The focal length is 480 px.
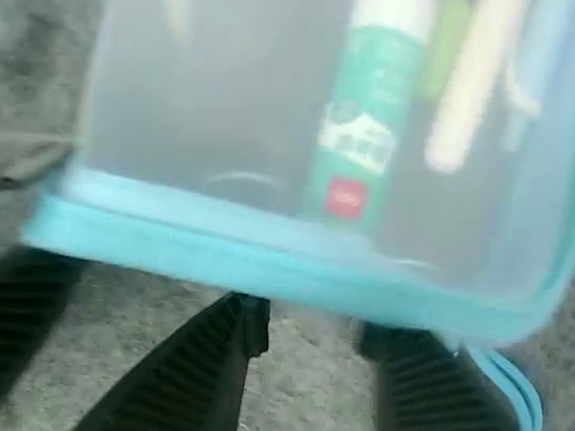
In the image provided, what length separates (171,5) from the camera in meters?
0.155

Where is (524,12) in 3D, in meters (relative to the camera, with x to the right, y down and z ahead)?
(0.075, -0.064, 0.150)

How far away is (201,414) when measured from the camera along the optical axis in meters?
0.085

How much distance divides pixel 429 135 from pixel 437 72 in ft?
0.067

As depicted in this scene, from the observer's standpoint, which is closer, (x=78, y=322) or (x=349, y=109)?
(x=349, y=109)

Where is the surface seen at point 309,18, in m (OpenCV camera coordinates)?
(0.007, -0.062, 0.152)

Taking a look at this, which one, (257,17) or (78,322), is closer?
(257,17)

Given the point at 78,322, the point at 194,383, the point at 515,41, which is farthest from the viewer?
the point at 78,322

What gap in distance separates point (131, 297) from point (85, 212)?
0.369ft

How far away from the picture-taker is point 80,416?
231 mm

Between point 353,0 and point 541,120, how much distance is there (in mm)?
74

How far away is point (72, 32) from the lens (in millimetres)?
173

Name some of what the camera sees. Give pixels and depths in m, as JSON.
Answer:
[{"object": "cream pen", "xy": [481, 69], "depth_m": 0.154}, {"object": "green glue stick", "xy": [370, 114], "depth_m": 0.158}]

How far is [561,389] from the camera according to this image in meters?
0.216

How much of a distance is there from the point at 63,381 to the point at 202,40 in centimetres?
16.4

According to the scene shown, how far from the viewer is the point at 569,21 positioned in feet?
0.491

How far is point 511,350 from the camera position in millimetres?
210

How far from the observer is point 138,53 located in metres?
0.160
